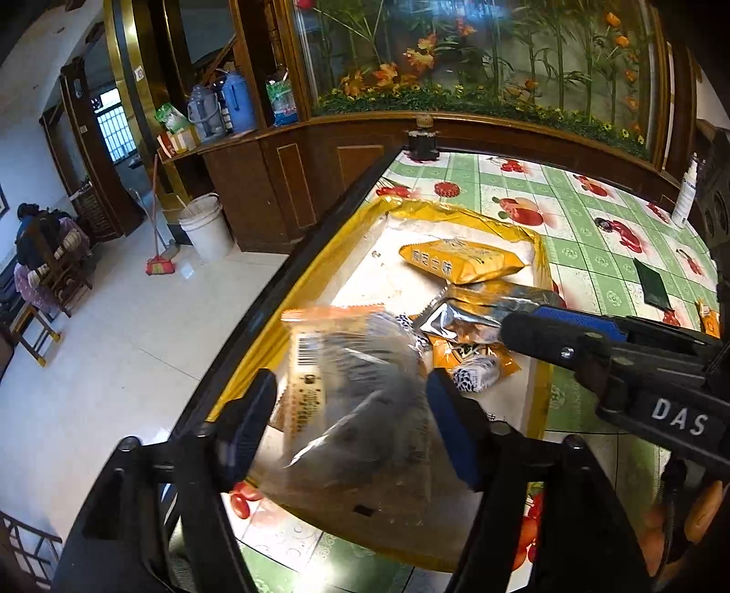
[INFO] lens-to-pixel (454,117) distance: 92 cm
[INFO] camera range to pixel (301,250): 32 cm
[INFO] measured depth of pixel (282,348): 20 cm
